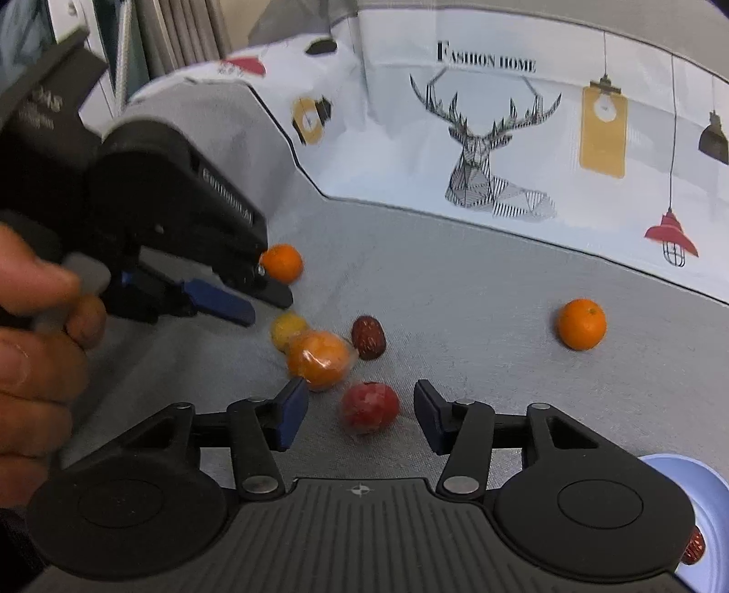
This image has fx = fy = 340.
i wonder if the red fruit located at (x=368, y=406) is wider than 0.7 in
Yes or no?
yes

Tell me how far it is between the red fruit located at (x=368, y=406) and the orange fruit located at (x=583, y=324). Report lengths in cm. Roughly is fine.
16 cm

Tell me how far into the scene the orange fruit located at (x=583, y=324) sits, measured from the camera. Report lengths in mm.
205 mm

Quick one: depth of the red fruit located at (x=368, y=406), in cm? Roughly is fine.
19 cm

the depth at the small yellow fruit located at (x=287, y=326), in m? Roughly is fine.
0.23 m

